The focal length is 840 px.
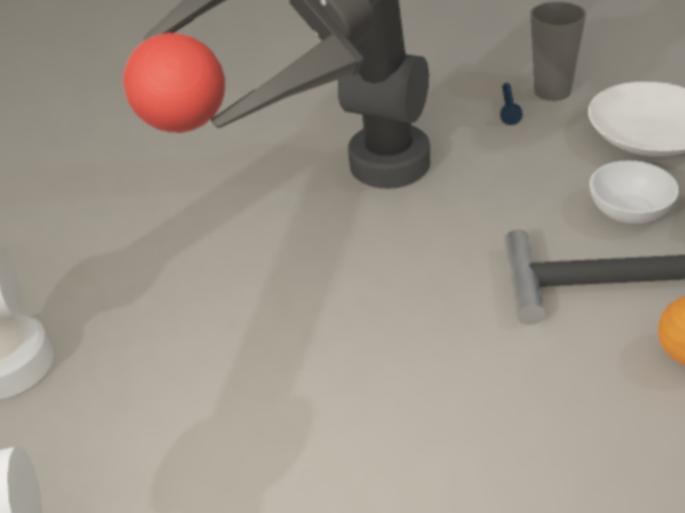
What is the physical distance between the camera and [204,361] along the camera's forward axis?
2.613 ft

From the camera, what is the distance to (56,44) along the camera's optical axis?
1.33 m

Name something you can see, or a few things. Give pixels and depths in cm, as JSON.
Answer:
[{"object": "bolt", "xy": [510, 110], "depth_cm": 102.8}, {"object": "bowl", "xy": [633, 191], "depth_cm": 91.1}]

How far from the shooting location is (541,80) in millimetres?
1064

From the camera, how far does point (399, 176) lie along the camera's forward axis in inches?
37.51

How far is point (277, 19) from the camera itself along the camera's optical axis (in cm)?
132.9

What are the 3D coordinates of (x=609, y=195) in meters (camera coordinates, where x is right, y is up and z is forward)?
(0.297, 0.068, 0.910)

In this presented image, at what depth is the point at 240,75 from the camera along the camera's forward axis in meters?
1.20

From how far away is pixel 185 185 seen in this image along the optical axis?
3.319 ft

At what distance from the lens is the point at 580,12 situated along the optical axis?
102.7cm
